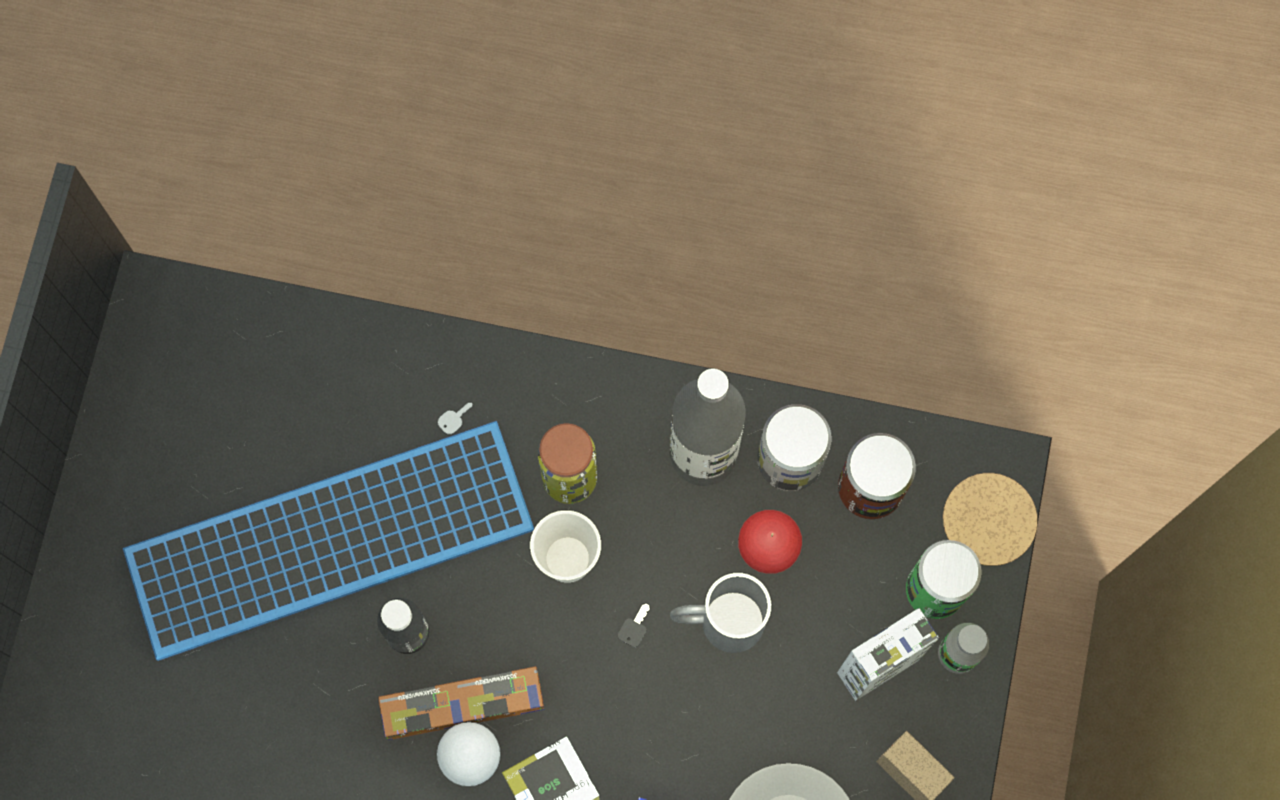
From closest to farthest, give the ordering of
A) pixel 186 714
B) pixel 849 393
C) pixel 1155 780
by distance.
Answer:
1. pixel 186 714
2. pixel 1155 780
3. pixel 849 393

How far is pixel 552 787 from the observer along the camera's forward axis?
7.311ft

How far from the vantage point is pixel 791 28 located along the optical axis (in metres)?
3.459

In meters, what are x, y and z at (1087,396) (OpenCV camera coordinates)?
(0.661, -0.005, 3.314)

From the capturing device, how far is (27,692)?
2441 mm

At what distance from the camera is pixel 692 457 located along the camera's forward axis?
238.1cm

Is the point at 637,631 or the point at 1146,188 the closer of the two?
the point at 637,631

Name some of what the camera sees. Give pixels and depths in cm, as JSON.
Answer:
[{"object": "can", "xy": [793, 447], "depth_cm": 240.0}, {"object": "box", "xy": [887, 654], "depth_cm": 228.6}]

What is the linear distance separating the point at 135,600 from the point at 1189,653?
1.185 m

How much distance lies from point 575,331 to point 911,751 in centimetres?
115.5

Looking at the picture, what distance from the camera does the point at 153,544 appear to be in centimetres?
246.9

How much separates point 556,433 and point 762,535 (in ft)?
0.829

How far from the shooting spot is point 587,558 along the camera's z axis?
8.126ft

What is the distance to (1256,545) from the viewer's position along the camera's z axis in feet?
7.672

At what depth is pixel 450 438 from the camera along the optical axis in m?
2.500

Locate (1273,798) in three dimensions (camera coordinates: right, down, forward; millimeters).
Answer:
(586, 369, 2075)

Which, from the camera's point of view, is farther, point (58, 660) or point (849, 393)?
point (849, 393)

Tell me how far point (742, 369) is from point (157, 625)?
1147 millimetres
